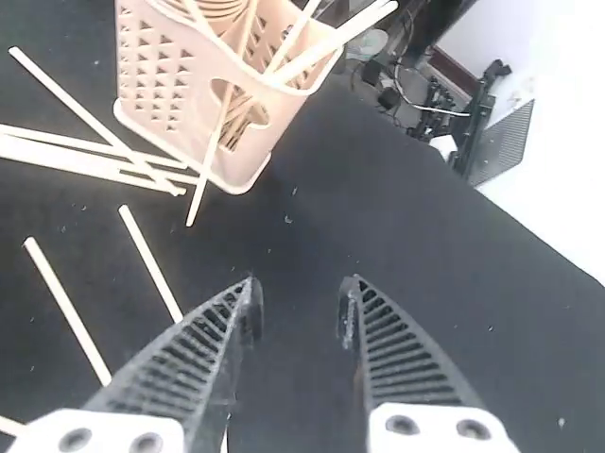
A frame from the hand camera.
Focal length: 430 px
how far behind the point at [376, 434], depth-wise, is the point at [146, 230]? Use a full sentence.
The range offset of the point at [146, 230] beyond the point at [376, 434] is 29.2 cm.
What is the depth value of the basket @ [190, 105]? Use a full sentence.
From the lens, the basket @ [190, 105] is about 33.5 cm away.
Straight-line distance, the point at [146, 230] to the basket @ [190, 105]? Use a full sentence.
The point at [146, 230] and the basket @ [190, 105] are 11.4 cm apart.
What is the depth value of the point at [227, 169]? Use a full sentence.
Along the camera's viewing axis, the point at [227, 169] is 38.5 cm out.
how far between the point at [376, 434] and the point at [33, 203]
Use a full sentence.
Measured point to point, the point at [376, 434] and the point at [33, 203] are 35.1 cm apart.
Along the viewing direction, how far away is the point at [71, 191]? Use a full sentence.
The depth at the point at [71, 191] is 35.5 cm.
Find the distance between the point at [199, 92] and the camera. Use a full sentence.
The depth at the point at [199, 92] is 31.8 cm.
From the camera, how far is the point at [317, 94]? Use a full sentence.
From the viewpoint of this photo, the point at [317, 94] is 48.6 cm away.
